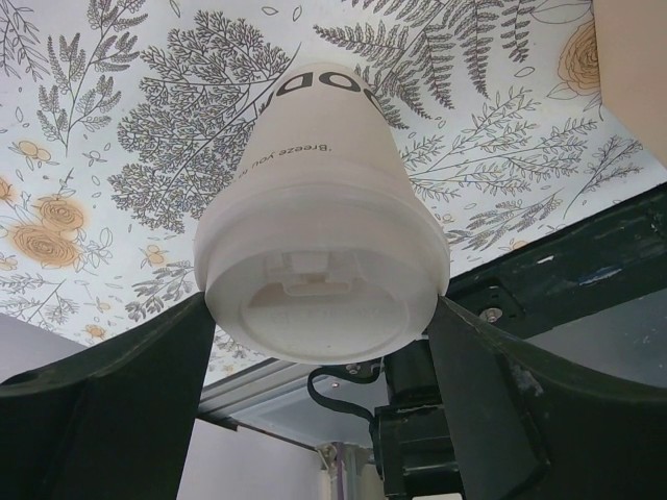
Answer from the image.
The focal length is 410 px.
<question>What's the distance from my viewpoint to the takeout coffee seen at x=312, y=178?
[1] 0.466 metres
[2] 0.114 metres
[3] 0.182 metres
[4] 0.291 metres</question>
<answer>[2]</answer>
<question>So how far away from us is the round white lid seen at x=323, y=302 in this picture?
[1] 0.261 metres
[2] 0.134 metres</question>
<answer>[2]</answer>
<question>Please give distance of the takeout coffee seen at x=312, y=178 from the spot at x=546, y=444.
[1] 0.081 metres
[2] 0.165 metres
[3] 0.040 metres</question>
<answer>[1]</answer>
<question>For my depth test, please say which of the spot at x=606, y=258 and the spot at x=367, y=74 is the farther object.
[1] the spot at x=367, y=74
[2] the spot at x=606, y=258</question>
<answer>[2]</answer>
